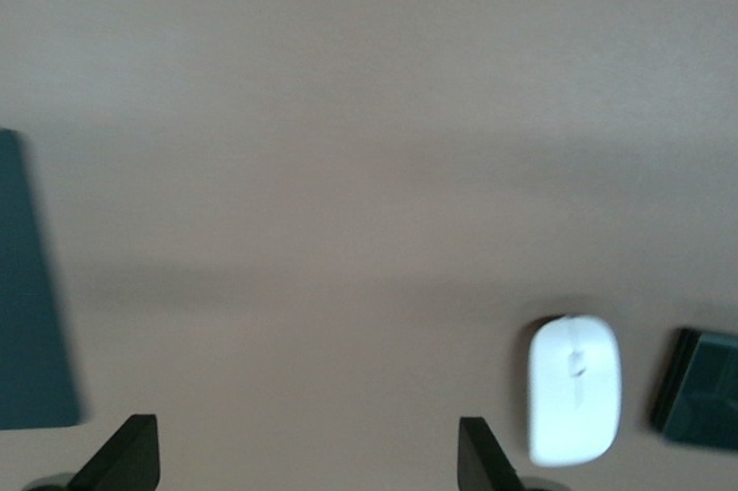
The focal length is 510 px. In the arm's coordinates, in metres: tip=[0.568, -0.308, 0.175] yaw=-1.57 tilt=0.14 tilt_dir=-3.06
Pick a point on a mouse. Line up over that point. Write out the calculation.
Mouse: at (573, 388)
Where the gripper would land: (320, 284)
Error right in the image: about 0.163 m
Error up in the image: about -0.069 m
Image right, in the arm's axes = (cos(yaw), sin(yaw)) = (cos(-1.57), sin(-1.57)) = (0.001, -1.000)
Image up, in the arm's axes = (-sin(yaw), cos(yaw)) = (1.000, 0.001)
Move = error right * image right + error up * image up = 0.163 * (0.001, -1.000) + (-0.069) * (1.000, 0.001) = (-0.069, -0.163) m
New position = tip + move = (0.568, -0.308) + (-0.069, -0.163) = (0.499, -0.471) m
Distance to move = sqrt((-0.069)^2 + (-0.163)^2) = 0.177 m
Lined up before the move (within 0.02 m)? 0.177 >= 0.02, so no
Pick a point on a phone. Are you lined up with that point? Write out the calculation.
Phone: at (705, 391)
Where the gripper would land: (320, 284)
Error right in the image: about 0.262 m
Error up in the image: about -0.081 m
Image right, in the arm's axes = (cos(yaw), sin(yaw)) = (cos(-1.57), sin(-1.57)) = (0.001, -1.000)
Image up, in the arm's axes = (-sin(yaw), cos(yaw)) = (1.000, 0.001)
Move = error right * image right + error up * image up = 0.262 * (0.001, -1.000) + (-0.081) * (1.000, 0.001) = (-0.081, -0.262) m
New position = tip + move = (0.568, -0.308) + (-0.081, -0.262) = (0.487, -0.570) m
Distance to move = sqrt((-0.081)^2 + (-0.262)^2) = 0.274 m
Lined up (within 0.02 m)? 0.274 >= 0.02, so no
